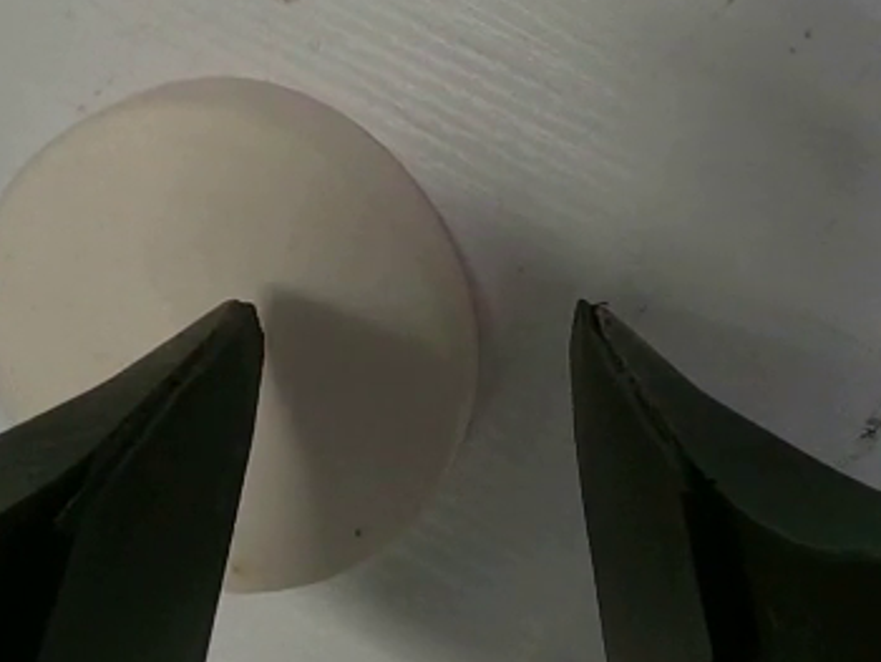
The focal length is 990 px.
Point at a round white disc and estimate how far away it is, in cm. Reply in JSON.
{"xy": [195, 195], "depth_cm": 16.7}
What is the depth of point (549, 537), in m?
0.17
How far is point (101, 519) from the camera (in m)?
0.08
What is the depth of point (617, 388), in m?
0.11
